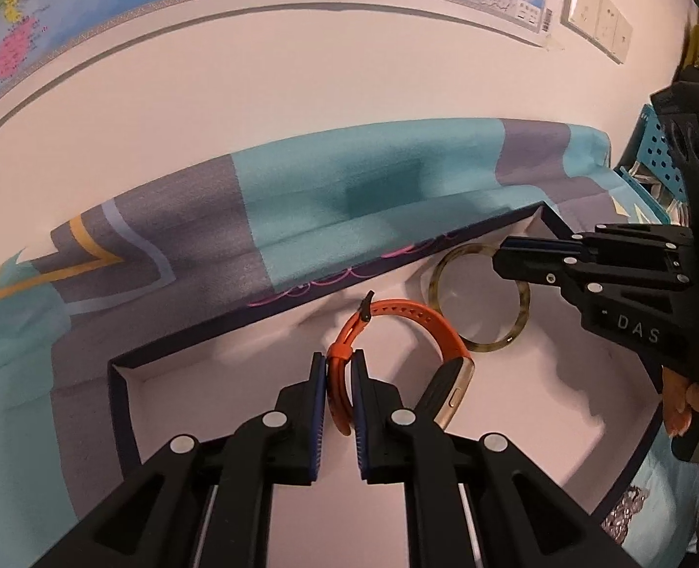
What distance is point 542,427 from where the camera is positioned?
0.130 metres

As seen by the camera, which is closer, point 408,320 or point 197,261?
point 408,320

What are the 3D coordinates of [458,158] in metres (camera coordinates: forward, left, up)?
(0.242, -0.099, 0.113)

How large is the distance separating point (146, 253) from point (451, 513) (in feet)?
0.719

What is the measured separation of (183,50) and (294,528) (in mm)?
245

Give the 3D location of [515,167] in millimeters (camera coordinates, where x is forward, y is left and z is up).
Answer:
(286, -189, 130)

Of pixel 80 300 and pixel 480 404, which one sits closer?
pixel 480 404

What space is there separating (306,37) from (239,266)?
0.148 m

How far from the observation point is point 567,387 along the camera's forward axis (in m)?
0.142

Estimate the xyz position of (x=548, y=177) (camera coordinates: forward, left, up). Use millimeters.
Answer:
(298, -249, 132)

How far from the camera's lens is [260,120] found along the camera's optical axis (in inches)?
6.61

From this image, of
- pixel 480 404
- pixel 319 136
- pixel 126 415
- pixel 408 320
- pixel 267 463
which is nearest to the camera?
pixel 267 463

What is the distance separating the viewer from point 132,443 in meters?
0.095

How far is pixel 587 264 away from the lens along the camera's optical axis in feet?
0.357

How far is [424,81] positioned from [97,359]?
0.985ft

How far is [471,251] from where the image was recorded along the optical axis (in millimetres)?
180

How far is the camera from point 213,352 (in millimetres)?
136

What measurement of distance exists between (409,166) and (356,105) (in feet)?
0.216

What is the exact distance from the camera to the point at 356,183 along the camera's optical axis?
216mm

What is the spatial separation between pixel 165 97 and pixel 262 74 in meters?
0.060

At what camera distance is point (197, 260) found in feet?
0.644

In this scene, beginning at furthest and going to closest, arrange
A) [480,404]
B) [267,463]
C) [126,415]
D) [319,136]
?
[319,136] → [480,404] → [126,415] → [267,463]

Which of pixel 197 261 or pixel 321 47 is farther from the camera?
pixel 197 261
